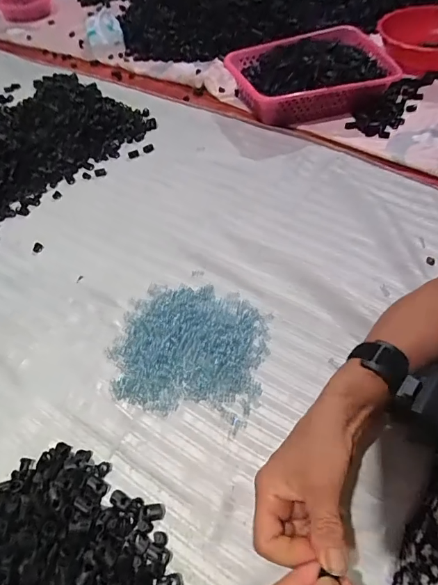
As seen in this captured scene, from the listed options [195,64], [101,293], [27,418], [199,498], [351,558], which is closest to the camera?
[351,558]

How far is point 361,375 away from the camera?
13.50 inches

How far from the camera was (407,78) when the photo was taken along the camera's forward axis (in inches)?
34.69

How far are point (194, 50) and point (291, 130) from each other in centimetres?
41.4

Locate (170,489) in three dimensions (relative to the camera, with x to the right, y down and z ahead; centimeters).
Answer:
(-4.7, 19.0, 38.6)

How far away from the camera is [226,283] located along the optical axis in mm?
541

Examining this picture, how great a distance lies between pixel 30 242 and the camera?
0.598 meters

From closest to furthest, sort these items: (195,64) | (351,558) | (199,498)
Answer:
(351,558)
(199,498)
(195,64)

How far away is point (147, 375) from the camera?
0.449 m

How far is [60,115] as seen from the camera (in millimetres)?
744

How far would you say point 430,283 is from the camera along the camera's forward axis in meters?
0.409

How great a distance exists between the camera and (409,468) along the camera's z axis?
40.0 cm

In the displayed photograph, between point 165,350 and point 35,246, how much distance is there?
10.91 inches

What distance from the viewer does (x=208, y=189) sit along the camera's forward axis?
0.685 metres

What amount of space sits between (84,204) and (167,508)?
18.40 inches

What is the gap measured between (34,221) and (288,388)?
46.3 centimetres

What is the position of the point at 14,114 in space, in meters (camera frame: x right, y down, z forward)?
(-0.401, -0.349, 0.786)

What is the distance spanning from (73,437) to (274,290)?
295 millimetres

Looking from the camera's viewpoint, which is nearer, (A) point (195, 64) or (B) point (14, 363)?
(B) point (14, 363)

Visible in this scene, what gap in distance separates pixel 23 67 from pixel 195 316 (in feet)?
2.843

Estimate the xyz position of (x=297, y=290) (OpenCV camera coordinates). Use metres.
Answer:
(0.104, -0.003, 0.530)

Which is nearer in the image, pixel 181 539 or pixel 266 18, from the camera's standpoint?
pixel 181 539
